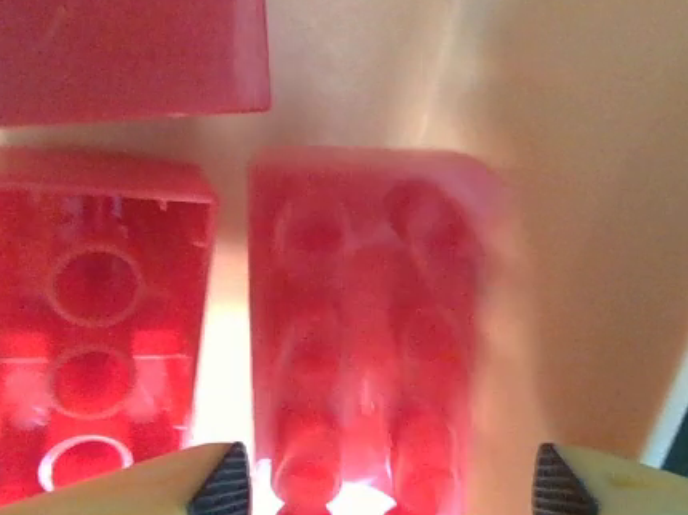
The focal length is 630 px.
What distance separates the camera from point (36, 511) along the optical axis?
0.070 meters

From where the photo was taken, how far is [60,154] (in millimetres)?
102

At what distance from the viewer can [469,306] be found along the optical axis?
9.8cm

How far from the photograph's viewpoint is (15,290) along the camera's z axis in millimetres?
91

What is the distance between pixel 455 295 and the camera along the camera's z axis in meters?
0.098

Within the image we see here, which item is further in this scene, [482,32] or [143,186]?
[482,32]

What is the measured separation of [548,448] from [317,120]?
0.069 meters

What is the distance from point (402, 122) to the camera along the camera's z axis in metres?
0.122

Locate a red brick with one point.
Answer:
(360, 346)

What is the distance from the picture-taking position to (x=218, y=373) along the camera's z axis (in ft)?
0.425

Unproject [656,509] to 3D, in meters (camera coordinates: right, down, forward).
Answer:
(0.035, 0.028, 0.067)

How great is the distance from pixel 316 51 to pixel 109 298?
0.178 ft

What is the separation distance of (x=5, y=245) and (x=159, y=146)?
31mm

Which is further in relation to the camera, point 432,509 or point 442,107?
point 442,107

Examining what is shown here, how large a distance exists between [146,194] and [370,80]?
47 millimetres

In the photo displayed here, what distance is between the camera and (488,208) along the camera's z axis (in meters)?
0.098

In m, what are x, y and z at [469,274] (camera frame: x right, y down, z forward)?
(0.020, 0.003, 0.098)
